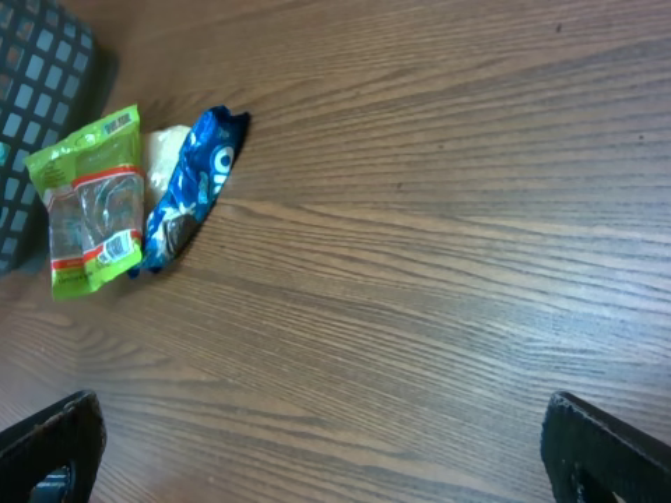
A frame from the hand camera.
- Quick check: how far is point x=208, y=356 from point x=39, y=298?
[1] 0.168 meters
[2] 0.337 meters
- 2
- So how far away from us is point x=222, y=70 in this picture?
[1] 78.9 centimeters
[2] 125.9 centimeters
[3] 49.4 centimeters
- 3
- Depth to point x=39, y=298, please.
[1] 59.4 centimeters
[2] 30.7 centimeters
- 1
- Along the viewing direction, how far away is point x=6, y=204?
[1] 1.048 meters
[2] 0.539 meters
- 2
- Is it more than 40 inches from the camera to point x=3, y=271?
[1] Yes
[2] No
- 2
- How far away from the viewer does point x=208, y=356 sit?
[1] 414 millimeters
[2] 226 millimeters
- 1
